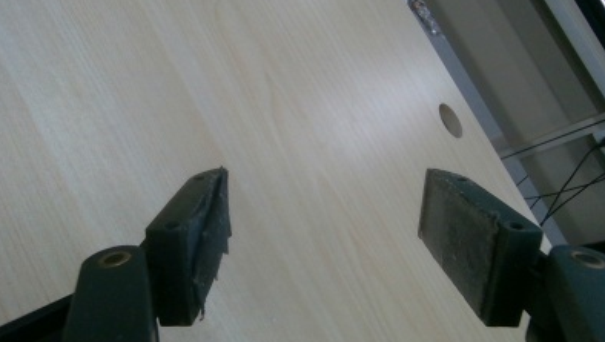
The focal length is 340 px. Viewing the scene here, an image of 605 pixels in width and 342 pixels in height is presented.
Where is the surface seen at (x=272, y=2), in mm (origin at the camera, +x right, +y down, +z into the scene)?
(-27, -149, 292)

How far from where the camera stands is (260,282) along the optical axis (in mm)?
189

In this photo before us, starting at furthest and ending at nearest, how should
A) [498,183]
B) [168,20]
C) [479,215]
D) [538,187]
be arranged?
1. [538,187]
2. [498,183]
3. [168,20]
4. [479,215]

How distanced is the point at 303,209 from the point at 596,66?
0.919 metres

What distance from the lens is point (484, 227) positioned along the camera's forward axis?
0.250 feet

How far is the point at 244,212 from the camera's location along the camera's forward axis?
19.9 cm

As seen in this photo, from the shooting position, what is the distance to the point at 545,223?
966mm

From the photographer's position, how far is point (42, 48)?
0.525ft

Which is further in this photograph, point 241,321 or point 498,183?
point 498,183

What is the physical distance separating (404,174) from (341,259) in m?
0.131

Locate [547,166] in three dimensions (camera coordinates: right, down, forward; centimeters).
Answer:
(66.9, -1.3, 92.2)

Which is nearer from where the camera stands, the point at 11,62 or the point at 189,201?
the point at 189,201

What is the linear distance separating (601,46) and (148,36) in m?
0.999

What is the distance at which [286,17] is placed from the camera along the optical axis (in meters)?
0.297

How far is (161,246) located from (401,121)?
32.7 centimetres

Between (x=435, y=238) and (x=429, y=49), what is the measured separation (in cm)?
45.2

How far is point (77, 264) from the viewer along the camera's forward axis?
139 mm

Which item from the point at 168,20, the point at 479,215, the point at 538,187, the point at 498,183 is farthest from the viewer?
the point at 538,187

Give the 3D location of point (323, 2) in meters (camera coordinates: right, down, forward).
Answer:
(0.021, -0.176, 0.346)

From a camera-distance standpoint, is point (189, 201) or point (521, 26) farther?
point (521, 26)

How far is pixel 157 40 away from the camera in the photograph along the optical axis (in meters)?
0.203

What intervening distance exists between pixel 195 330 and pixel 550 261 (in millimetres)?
148

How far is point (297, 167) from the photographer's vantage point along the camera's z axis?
239 mm
